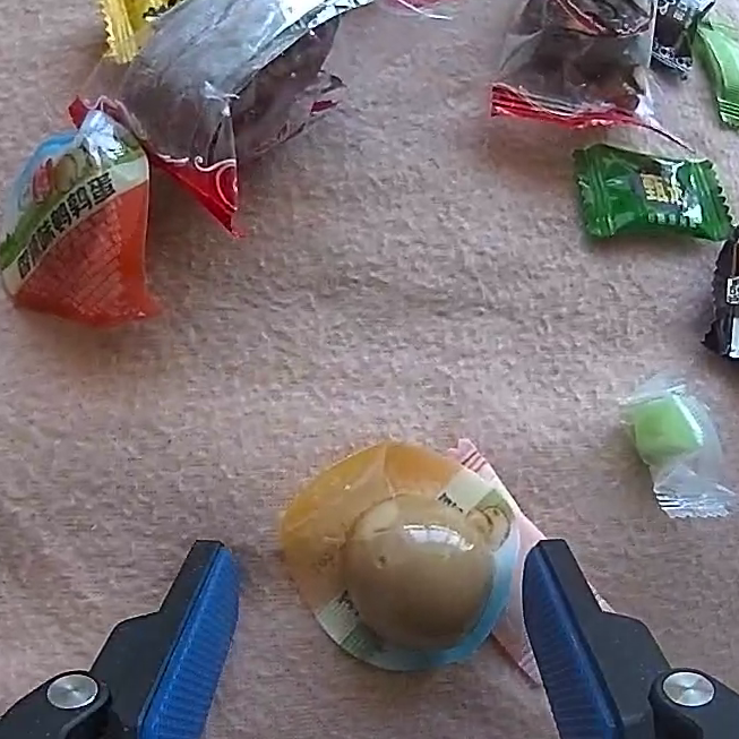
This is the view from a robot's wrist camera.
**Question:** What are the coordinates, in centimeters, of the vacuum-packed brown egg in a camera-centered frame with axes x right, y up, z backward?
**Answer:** (0.6, -3.1, -11.4)

